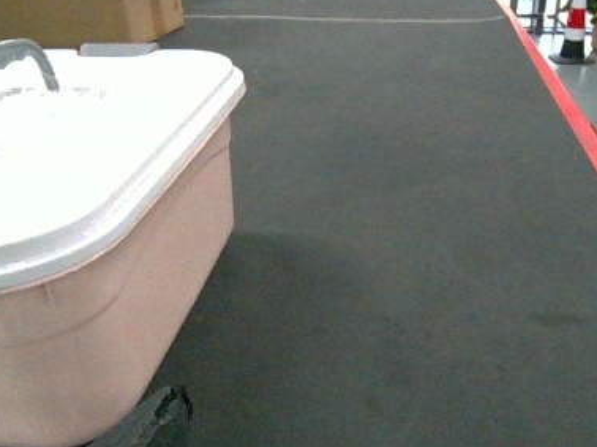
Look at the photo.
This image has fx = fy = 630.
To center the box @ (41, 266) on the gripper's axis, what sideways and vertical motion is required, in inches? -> Shift 6.1 inches to the left and 2.6 inches down.
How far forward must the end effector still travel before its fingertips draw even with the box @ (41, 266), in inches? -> It's 5.9 inches.
